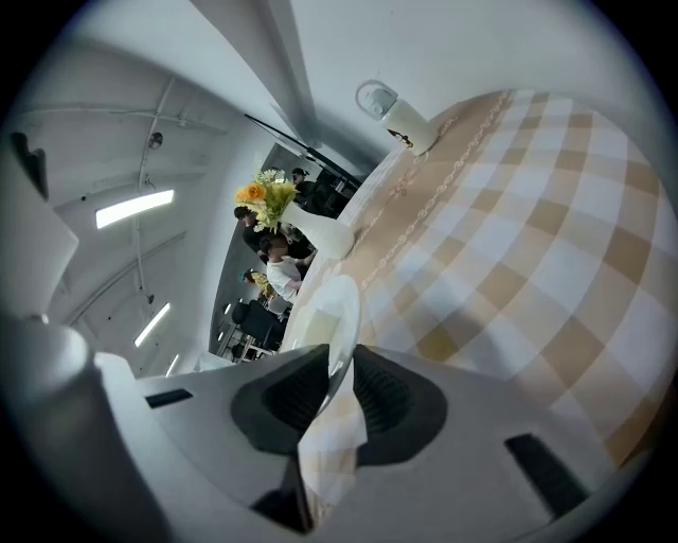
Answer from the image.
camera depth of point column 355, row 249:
40.4 cm
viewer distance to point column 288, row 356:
8.3 cm
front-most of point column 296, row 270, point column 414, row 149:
Point column 414, row 149
